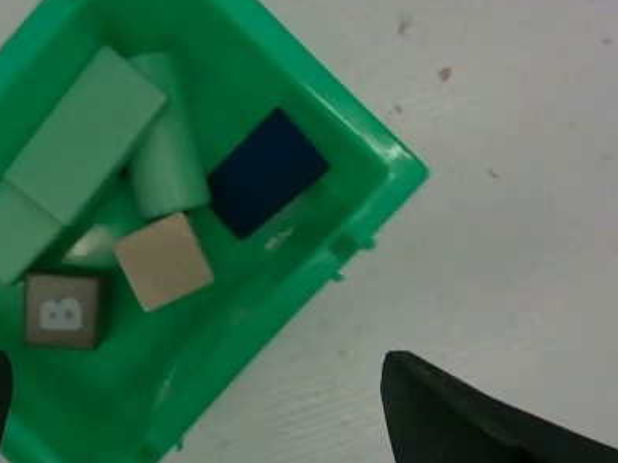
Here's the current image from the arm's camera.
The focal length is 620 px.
(1) Seen through the back of a slide of this image, which side holds the bright green plastic bin located at (95, 417), right or left? Return JSON.
Solution: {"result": "right"}
(2) Does a band rising from the image's bottom edge touch the pale green rounded block located at (167, 175) before it touches the beige cube located at (167, 267)? Return JSON.
Solution: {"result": "no"}
